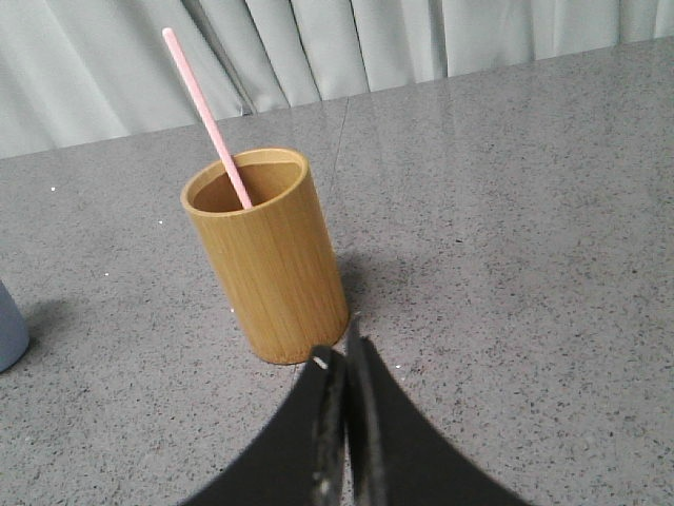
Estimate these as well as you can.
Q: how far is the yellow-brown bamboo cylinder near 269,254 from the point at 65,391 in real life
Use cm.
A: 21.7 cm.
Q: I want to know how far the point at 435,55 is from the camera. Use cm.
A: 70.3 cm.
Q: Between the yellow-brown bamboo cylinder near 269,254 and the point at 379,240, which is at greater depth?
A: The point at 379,240.
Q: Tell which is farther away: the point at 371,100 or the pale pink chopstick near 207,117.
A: The point at 371,100.
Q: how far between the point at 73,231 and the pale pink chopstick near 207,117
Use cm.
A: 35.5 cm.
